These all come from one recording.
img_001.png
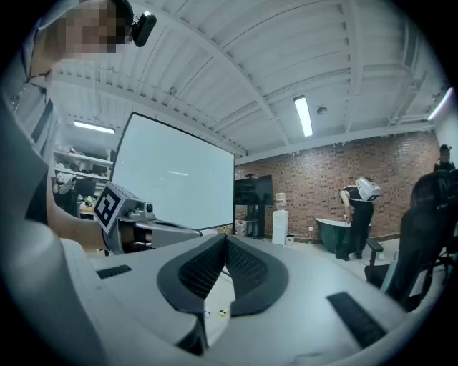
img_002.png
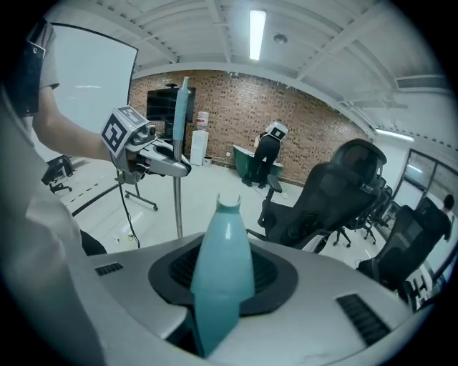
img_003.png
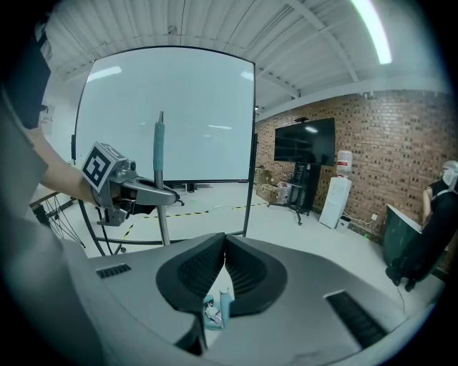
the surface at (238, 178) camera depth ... 2 ft
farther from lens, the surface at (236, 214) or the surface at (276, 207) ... The surface at (276, 207)
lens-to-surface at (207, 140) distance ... 2 ft
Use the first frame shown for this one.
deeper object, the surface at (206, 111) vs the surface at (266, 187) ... The surface at (266, 187)
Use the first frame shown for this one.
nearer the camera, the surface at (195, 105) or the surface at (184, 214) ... The surface at (184, 214)
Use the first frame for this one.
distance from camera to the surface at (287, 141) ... 9 ft
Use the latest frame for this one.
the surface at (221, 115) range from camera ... 2 ft
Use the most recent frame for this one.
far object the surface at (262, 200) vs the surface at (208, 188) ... The surface at (208, 188)
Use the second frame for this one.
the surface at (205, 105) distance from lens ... 8 ft
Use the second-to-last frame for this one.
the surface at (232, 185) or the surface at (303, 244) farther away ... The surface at (232, 185)
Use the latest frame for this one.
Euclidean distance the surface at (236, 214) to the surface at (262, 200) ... 3 ft
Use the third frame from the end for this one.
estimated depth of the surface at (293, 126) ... 7 ft
